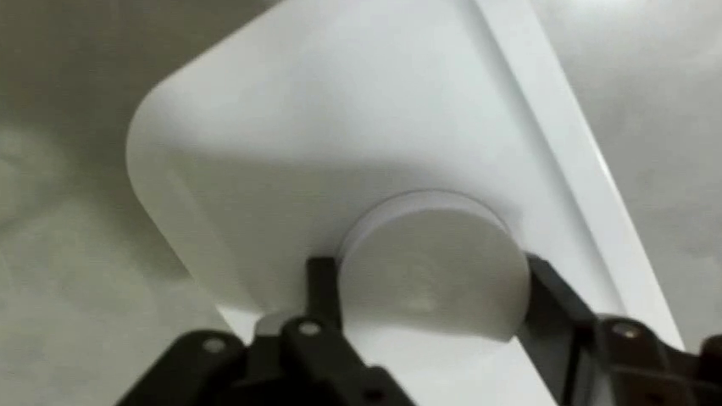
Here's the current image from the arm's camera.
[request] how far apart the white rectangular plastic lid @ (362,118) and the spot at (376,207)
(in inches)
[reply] 1.0 in
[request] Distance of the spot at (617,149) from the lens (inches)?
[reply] 12.5 in
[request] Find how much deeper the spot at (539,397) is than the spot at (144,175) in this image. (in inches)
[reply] 1.4 in
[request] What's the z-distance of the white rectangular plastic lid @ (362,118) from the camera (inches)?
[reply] 6.1 in
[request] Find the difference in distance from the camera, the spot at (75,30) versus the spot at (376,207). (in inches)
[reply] 3.7 in
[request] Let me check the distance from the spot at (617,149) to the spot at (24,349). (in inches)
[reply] 13.1 in
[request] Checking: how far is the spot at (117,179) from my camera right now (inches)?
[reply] 11.5 in
